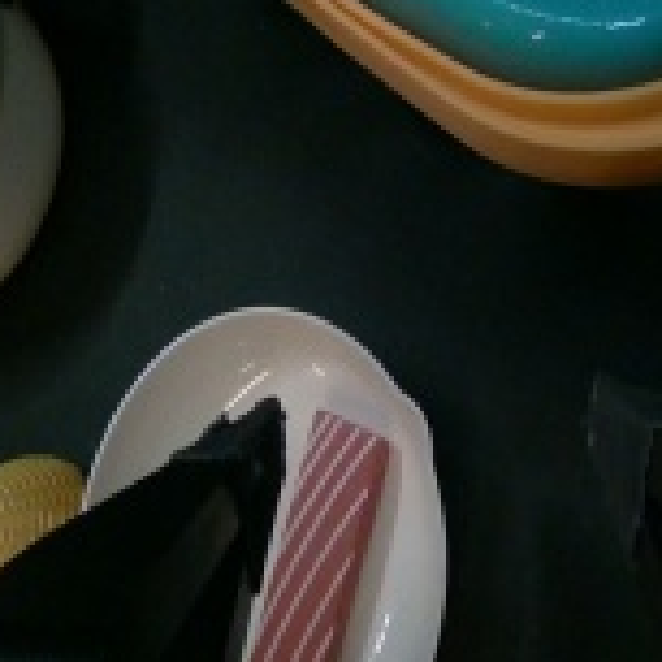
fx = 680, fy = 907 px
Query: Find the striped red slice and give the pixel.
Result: [318, 568]
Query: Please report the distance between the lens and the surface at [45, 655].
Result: 74 millimetres
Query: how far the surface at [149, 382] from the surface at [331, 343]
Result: 60 millimetres
